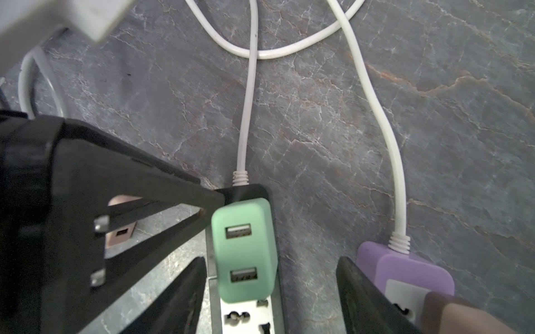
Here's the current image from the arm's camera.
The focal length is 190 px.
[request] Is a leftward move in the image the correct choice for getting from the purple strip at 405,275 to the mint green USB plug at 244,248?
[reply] Yes
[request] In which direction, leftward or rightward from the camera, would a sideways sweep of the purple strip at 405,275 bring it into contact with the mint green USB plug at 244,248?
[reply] Leftward
